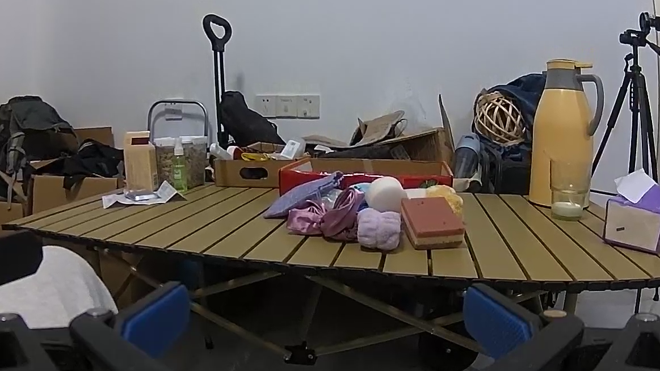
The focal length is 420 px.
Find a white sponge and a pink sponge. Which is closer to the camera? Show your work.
White sponge: pixel (385, 196), depth ~ 61.9 cm
Pink sponge: pixel (378, 229), depth ~ 54.1 cm
Comparison: 54.1 < 61.9
Closer: pink sponge
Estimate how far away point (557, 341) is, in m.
0.073
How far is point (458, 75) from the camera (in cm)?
144.4
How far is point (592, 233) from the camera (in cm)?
60.9
